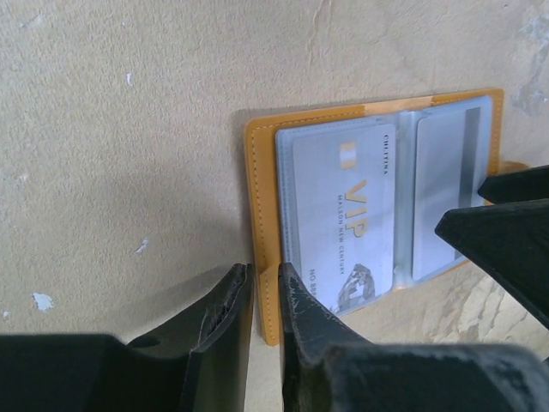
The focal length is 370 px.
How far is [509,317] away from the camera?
276mm

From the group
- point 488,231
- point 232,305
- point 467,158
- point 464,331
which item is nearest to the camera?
point 232,305

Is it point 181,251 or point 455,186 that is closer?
point 181,251

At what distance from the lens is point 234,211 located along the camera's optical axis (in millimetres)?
150

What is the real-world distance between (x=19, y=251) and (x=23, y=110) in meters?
0.045

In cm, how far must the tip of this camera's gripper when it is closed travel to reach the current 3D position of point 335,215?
4.0

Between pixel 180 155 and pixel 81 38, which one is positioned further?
pixel 180 155

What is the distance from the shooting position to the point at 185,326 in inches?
3.21

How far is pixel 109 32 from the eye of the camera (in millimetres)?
116

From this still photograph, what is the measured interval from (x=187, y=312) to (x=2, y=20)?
0.315 feet

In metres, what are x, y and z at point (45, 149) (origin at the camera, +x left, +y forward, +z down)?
(0.072, 0.116, -0.018)

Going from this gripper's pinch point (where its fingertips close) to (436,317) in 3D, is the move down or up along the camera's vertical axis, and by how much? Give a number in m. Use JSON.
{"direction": "down", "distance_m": 0.045}

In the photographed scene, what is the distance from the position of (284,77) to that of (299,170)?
3.7 centimetres

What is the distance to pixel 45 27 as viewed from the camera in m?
0.109

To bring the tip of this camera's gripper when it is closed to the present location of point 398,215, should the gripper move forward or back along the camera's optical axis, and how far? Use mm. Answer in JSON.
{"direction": "forward", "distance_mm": 34}

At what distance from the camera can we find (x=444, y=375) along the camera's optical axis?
3.0 centimetres

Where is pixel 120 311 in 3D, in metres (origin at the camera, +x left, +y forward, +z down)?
(0.058, 0.140, 0.040)

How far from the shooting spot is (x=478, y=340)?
26.4cm

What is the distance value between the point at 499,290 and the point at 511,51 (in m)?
0.162

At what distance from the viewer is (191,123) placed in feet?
0.440

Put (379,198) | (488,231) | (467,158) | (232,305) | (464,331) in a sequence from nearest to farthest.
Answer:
(232,305) → (488,231) → (379,198) → (467,158) → (464,331)

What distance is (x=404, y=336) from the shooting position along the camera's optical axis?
223 millimetres

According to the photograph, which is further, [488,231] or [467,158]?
[467,158]

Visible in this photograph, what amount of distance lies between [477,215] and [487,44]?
0.340 feet

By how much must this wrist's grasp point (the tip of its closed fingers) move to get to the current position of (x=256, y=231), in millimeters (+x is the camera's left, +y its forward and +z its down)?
(3, 2, -16)

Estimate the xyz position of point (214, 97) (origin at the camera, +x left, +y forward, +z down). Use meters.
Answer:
(0.022, 0.135, -0.040)

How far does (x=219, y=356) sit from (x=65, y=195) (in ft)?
0.278
